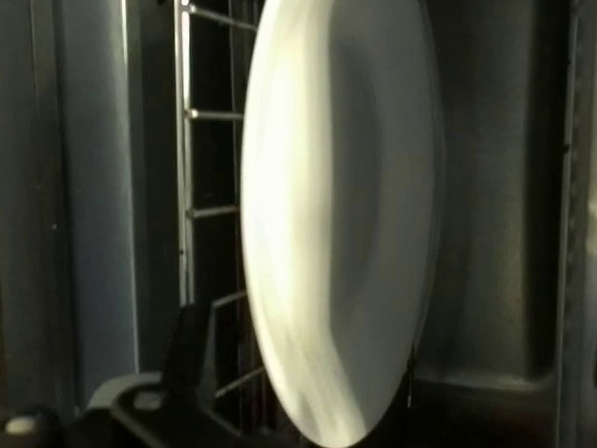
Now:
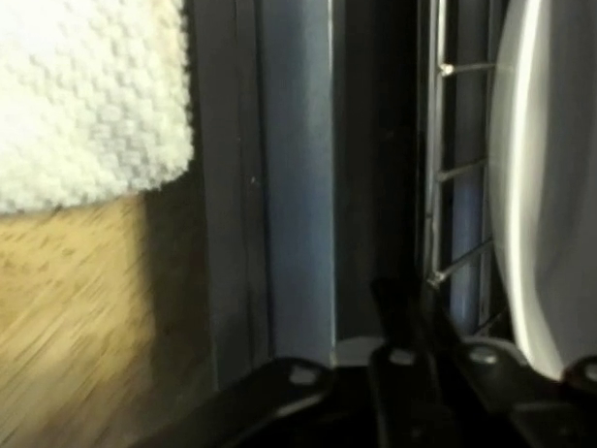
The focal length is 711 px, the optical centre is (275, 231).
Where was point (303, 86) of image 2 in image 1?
[105, 140]
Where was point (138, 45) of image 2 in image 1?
out of view
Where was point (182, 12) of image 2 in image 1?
out of view
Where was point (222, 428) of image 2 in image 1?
on the gripper
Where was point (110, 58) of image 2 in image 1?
out of view
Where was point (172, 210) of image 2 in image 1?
out of view
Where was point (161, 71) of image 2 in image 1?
out of view
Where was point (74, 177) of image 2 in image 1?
out of view
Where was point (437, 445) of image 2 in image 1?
on the gripper
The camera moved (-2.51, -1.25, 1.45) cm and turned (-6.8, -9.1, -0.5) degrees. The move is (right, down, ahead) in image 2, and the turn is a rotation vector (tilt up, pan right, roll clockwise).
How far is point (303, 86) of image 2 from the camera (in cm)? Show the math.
Same point in image 1: (105, 140)
Lens distortion: small
With the camera's turn undone = (105, 140) rotated by (6.8, 9.1, 0.5) degrees = (220, 55)
Shift in x = 220 - 303 = -83 px
Pixels from centre = 220 - 275 = -55 px
Depth = (focal length × move right - pixels from centre × move ahead) / shift = (711 × (-2.51) - (-55) × 1.45) / (-83) = (-1784.61 - (-79.75)) / (-83) = -1704.86 / (-83) = 20.5 cm
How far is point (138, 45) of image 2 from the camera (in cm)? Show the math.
Same point in image 1: out of view, so can't triangulate
Depth by eye ≈ 16.1 cm
